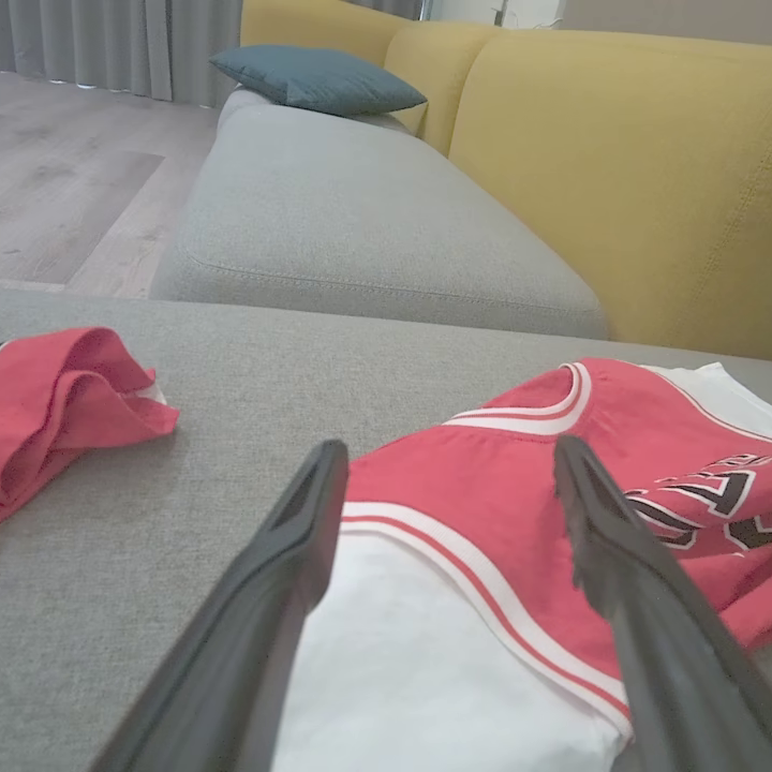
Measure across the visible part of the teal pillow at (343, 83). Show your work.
Real span ≈ 65.5 cm
Edge pixels: (210, 59), (424, 99)
Span in the image = √((424 − 210)² + (99 − 59)²) = 218 px
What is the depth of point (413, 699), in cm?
17.2
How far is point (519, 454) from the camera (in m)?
0.250
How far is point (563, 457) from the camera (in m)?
0.098
